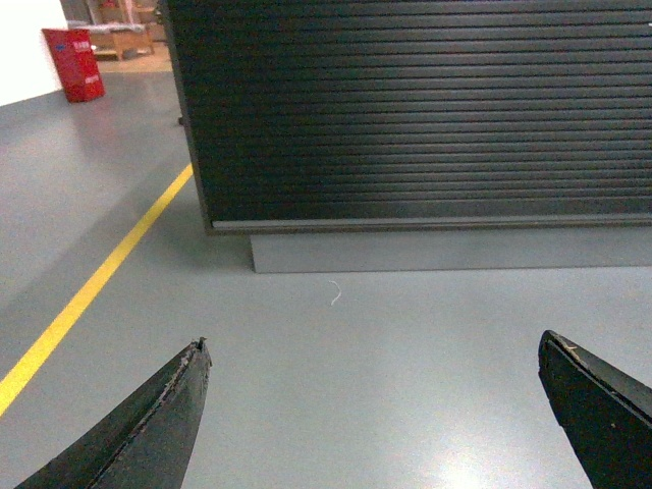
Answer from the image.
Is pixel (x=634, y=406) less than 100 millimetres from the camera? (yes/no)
yes
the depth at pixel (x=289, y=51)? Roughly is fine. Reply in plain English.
In camera coordinates, pixel (x=289, y=51) has a depth of 840 millimetres.
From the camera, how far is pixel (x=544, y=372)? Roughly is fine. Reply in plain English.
Pixel (x=544, y=372) appears at a camera distance of 98 millimetres.
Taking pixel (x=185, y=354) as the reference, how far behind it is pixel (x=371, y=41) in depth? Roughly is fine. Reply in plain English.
The difference in camera distance, pixel (x=371, y=41) minus pixel (x=185, y=354), is 741 millimetres.
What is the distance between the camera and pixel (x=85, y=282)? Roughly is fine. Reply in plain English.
The camera depth at pixel (x=85, y=282) is 1077 millimetres.
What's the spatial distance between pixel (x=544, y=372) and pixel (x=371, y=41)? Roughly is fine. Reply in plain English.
Pixel (x=544, y=372) and pixel (x=371, y=41) sit about 869 millimetres from each other.
